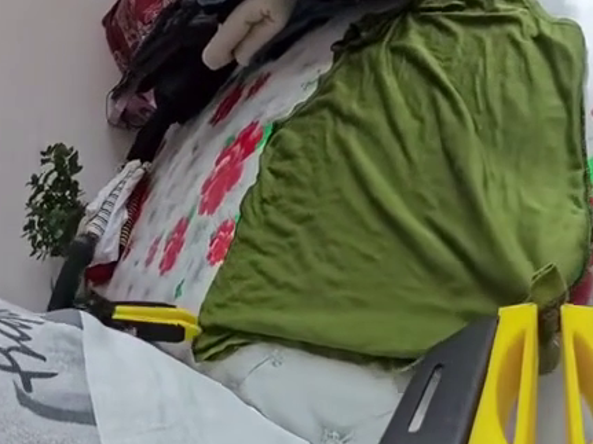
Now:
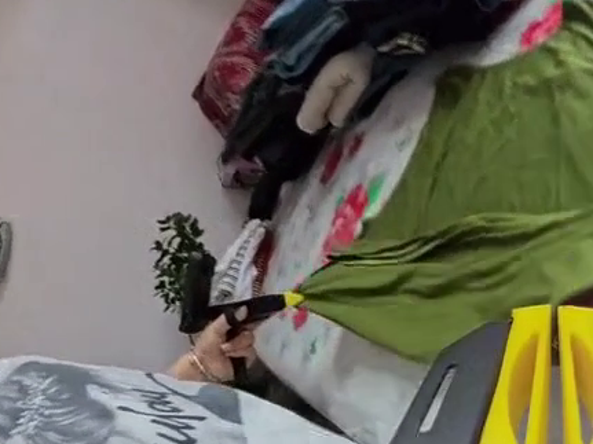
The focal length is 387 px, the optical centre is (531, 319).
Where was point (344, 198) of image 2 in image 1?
[234, 137]
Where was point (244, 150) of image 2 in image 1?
[141, 80]
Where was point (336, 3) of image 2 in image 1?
out of view
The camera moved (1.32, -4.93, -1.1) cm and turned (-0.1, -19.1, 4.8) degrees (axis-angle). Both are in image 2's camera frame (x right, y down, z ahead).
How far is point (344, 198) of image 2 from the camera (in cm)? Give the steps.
Match in image 1: (234, 137)
Lens distortion: too large to triangulate
Depth: about 65.3 cm
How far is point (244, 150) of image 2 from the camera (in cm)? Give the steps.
Match in image 1: (141, 80)
Lens distortion: too large to triangulate
Depth: about 84.0 cm
